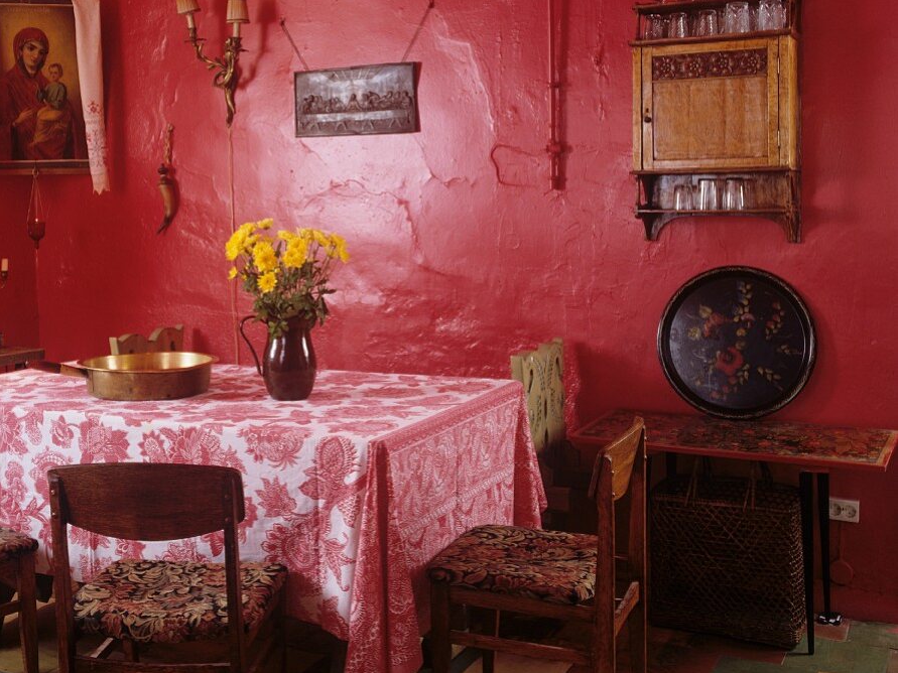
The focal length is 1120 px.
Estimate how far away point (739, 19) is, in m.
3.814
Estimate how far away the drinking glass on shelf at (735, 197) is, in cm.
388.9
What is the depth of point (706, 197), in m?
3.926
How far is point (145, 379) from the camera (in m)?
3.229
